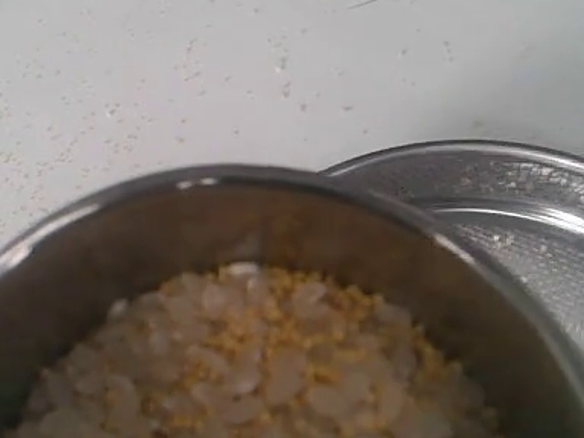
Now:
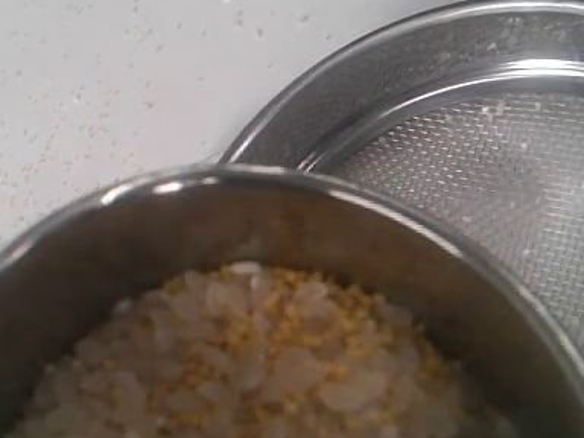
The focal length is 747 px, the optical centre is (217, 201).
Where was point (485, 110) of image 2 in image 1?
[496, 238]
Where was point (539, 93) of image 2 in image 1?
[545, 237]
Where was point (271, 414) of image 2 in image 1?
moved
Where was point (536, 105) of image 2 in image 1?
[541, 247]
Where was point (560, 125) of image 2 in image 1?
[559, 271]
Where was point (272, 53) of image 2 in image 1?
[310, 130]
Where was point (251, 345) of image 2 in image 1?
moved
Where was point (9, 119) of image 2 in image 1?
[36, 112]
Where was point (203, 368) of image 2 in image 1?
moved
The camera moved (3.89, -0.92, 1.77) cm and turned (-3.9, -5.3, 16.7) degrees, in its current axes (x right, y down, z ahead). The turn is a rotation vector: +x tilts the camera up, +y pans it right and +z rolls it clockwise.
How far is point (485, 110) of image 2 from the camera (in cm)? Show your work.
Same point in image 1: (496, 238)
Lens distortion: small
With the camera's turn undone = (496, 238) rotated by (3.9, 5.3, -16.7) degrees = (569, 93)
Disparity in x = 569 - 485 = 84 px
Pixels from centre = 569 - 217 = 352 px
Depth = (focal length * move right - pixels from centre * move ahead) / disparity = (747 * 3.89 - 352 * 1.77) / 84 = (2905.83 - 623.04) / 84 = 2282.79 / 84 = 27.2 cm
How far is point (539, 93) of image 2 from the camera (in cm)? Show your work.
Same point in image 1: (545, 237)
Lens distortion: small
With the camera's turn undone = (545, 237) rotated by (3.9, 5.3, -16.7) degrees = (620, 76)
Disparity in x = 620 - 539 = 81 px
Pixels from centre = 620 - 217 = 403 px
Depth = (focal length * move right - pixels from centre * move ahead) / disparity = (747 * 3.89 - 403 * 1.77) / 81 = (2905.83 - 713.31) / 81 = 2192.52 / 81 = 27.1 cm
